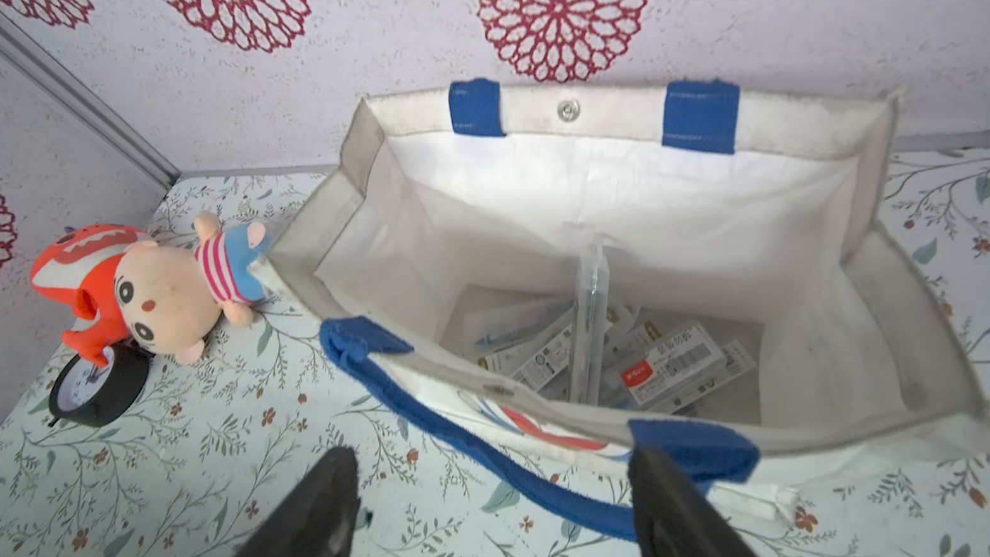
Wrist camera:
> As pictured, are the gripper fingers to the right or the left of the canvas bag at [721, 185]?
Left
> Looking at the blue handle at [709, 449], would the canvas bag at [721, 185] have to come closer to the camera or go farther from it to end up there?
Closer
> Does going left move the gripper away from the blue handle?
Yes
